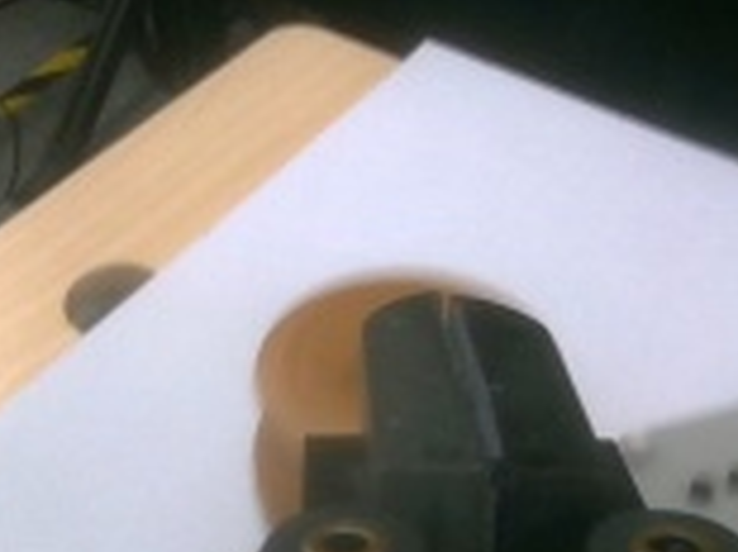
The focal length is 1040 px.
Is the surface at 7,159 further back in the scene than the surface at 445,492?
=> Yes
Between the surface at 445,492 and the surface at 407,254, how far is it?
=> Close to 0.416 m.
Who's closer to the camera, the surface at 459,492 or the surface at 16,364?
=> The surface at 459,492 is in front.
